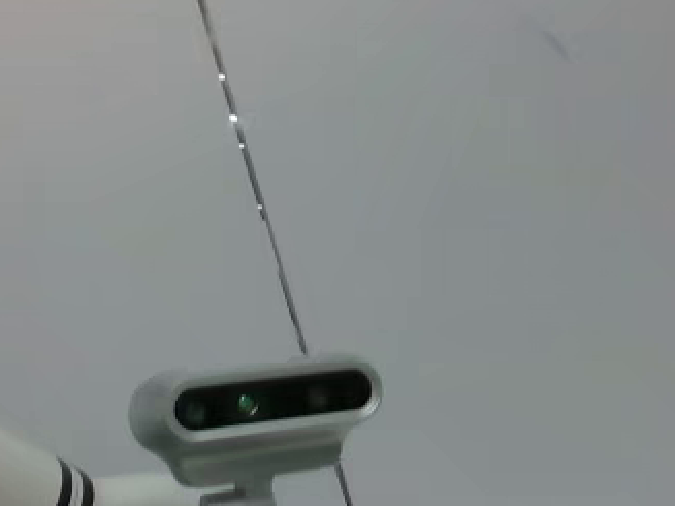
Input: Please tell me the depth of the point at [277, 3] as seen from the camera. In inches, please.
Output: 34.9
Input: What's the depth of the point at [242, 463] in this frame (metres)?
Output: 0.489
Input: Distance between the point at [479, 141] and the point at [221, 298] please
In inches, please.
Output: 8.6
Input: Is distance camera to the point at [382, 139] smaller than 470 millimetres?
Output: No.
